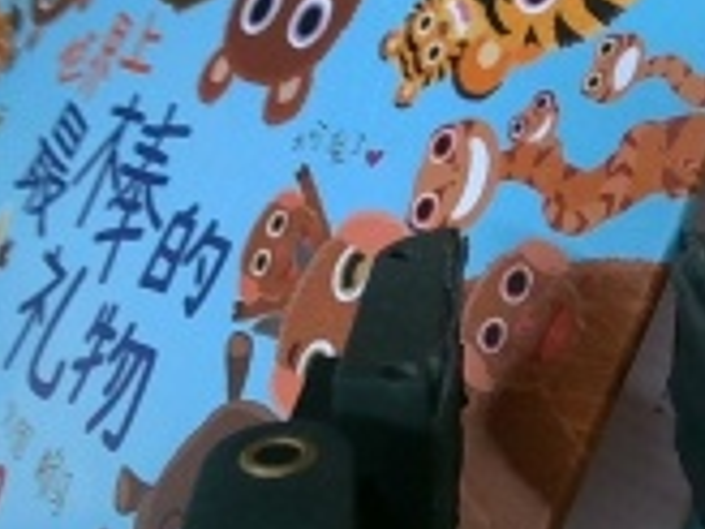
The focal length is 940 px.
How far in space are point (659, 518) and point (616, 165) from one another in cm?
6.2

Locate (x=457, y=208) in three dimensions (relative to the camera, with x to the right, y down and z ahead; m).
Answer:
(0.015, -0.008, 0.130)

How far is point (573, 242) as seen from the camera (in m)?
0.105

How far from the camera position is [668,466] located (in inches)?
5.42

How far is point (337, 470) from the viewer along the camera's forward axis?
6.9cm

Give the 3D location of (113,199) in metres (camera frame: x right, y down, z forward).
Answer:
(-0.050, -0.014, 0.208)

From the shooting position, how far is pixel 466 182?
13.0 cm

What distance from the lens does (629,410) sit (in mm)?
141

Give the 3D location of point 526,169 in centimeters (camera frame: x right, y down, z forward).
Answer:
(2.3, -1.2, 11.9)

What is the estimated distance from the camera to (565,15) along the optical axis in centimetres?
12.6

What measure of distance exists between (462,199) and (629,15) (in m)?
0.034

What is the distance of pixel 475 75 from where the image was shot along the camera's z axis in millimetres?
139

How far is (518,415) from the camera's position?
0.102 metres

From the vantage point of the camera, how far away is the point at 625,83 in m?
0.109
